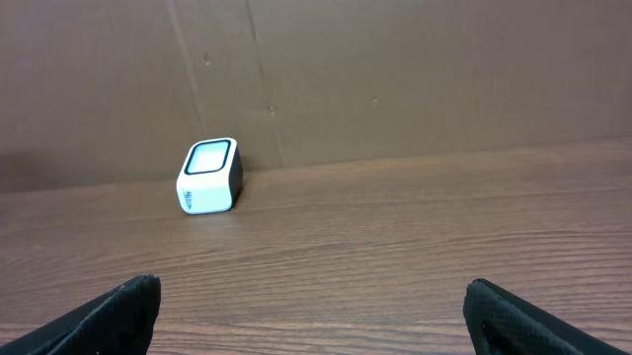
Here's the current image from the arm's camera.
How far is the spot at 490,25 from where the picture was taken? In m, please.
Approx. 0.500 m
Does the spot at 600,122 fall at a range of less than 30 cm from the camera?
No
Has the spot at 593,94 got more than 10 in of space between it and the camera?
Yes
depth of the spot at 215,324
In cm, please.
Approx. 32.1 cm
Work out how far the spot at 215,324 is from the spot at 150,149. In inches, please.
Approx. 19.2 in
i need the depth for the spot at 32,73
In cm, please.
Approx. 64.4 cm
